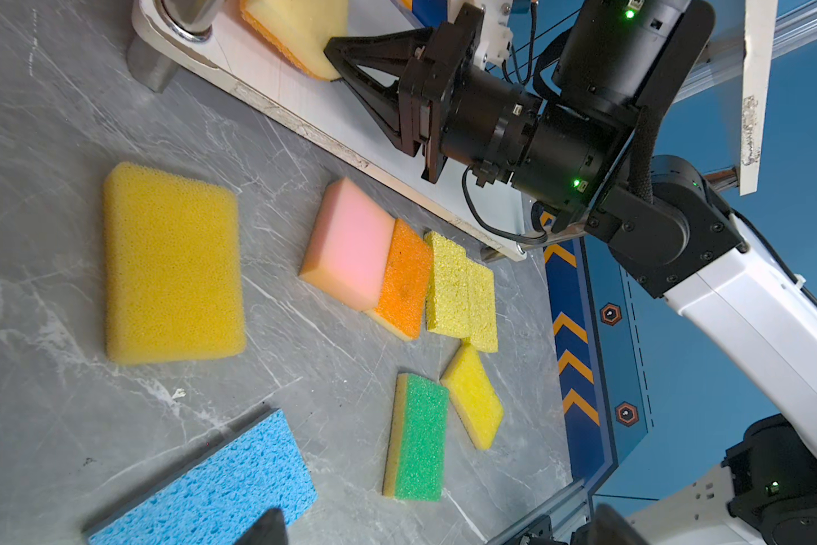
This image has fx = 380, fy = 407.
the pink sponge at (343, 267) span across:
7.5 cm
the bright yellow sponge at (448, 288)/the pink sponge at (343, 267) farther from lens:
the bright yellow sponge
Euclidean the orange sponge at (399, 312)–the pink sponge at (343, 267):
8.7 cm
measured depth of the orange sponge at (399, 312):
40.6 cm
